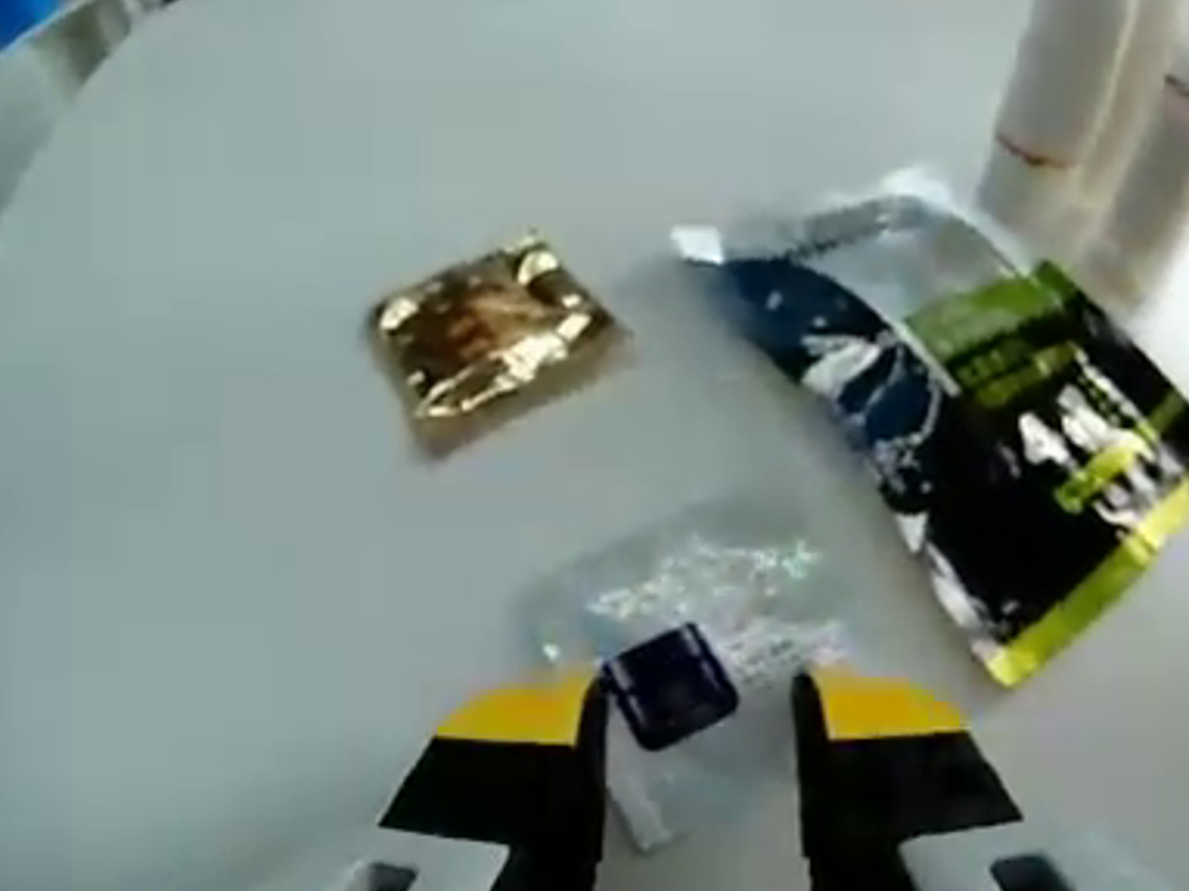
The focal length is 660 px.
the gold packet at [498, 333] est. width:
6.1 centimetres
the gold packet at [498, 333] camera distance:
18.4 centimetres
